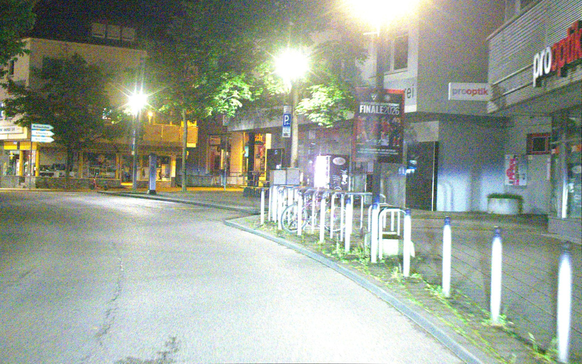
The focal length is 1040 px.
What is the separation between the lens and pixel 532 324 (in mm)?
9894

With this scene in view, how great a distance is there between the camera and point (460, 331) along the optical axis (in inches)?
372

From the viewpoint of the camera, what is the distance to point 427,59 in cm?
3396

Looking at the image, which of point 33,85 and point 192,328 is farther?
point 33,85

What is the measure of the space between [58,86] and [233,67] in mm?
31748

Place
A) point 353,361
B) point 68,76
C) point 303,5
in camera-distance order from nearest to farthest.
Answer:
1. point 353,361
2. point 303,5
3. point 68,76

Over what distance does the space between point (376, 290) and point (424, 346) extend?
3784mm

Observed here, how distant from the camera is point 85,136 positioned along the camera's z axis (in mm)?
65827

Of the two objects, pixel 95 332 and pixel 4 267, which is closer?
pixel 95 332

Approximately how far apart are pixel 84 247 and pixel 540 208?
1862cm

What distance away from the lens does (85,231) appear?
23930 millimetres

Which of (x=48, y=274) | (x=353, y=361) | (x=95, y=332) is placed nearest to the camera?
(x=353, y=361)

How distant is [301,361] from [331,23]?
27.9m

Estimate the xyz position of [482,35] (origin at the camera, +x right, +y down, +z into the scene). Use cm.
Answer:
(644, -472, 3466)

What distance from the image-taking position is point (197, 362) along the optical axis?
8.37m

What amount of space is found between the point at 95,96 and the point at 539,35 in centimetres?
4490

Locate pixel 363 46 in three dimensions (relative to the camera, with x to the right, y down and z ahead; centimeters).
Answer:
(244, -429, 3398)

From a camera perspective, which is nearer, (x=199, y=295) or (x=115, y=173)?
(x=199, y=295)

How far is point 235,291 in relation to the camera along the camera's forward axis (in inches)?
515

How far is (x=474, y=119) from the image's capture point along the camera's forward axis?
34.9 meters

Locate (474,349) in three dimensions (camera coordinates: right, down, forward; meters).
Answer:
(1.53, 1.41, 8.60)

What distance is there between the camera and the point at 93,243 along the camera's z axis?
2066 cm

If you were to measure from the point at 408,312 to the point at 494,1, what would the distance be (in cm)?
2548
